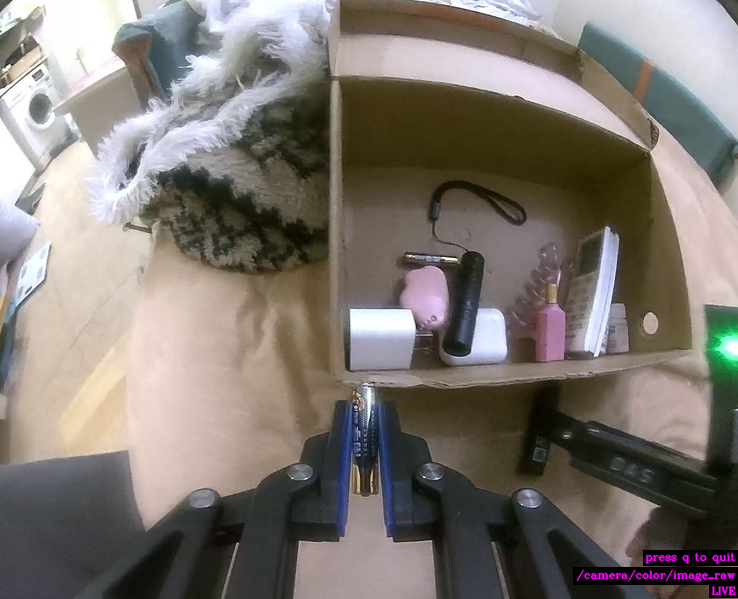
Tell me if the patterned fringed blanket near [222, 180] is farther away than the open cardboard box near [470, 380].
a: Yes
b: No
a
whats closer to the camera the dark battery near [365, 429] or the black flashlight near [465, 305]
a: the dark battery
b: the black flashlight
a
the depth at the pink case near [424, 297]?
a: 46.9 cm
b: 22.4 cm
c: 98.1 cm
b
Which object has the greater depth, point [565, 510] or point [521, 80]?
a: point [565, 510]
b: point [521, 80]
b
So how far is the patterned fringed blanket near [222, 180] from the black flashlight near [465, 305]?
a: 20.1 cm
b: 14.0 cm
a
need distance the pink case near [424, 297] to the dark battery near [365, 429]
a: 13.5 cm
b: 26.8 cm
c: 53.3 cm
a
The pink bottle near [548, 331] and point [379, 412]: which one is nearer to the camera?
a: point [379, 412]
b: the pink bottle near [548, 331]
a
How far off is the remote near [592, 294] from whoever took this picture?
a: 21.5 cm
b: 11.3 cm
a
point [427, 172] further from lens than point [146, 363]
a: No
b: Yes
b
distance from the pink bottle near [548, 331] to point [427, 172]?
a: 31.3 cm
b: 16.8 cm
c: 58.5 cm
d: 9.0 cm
b
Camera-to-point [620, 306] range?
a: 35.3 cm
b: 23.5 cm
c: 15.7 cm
b
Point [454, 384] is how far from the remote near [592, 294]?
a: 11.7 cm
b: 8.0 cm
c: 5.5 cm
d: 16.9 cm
d
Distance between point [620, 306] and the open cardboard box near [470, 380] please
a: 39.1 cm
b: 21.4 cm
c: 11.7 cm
b
